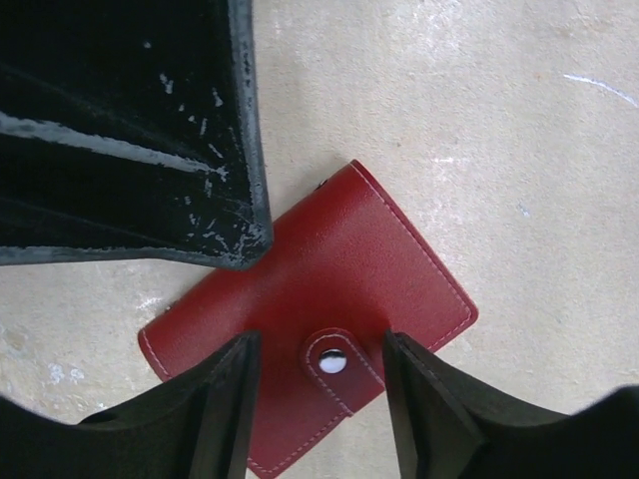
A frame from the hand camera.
Depth to point (577, 111), please. (in cm) Roughly is fine.
=> Approximately 17 centimetres
In this picture, how far from the camera is point (62, 131) in cm? Roughly is fine.
=> Approximately 6 centimetres
How far away does point (422, 337) sit from the point where this was shot in cm? Roughly is fine.
=> Approximately 16 centimetres
How far are point (5, 358) and point (422, 337) from each other in cm? Roughly is fine.
=> Approximately 17 centimetres
How much distance lies between point (488, 98) and point (62, 131), point to point in cm? Roughly is fine.
=> Approximately 16 centimetres
How far is point (577, 111) to point (229, 334) in cm? Roughly is fine.
=> Approximately 16 centimetres
